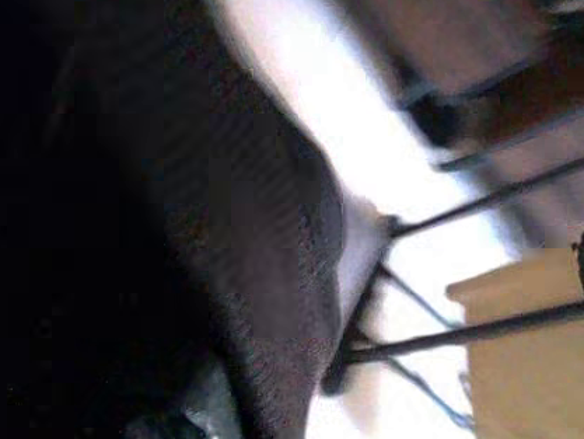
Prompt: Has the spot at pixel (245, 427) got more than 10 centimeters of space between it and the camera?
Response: No

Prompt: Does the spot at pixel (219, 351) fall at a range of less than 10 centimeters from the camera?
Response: Yes

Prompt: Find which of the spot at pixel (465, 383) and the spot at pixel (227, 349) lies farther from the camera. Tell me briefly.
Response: The spot at pixel (465, 383).

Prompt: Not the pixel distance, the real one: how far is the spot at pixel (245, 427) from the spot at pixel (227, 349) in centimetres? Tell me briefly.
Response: Straight line: 0.9 centimeters.

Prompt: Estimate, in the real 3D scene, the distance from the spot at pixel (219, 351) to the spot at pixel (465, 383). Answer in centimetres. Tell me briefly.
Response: The distance is about 75.8 centimeters.

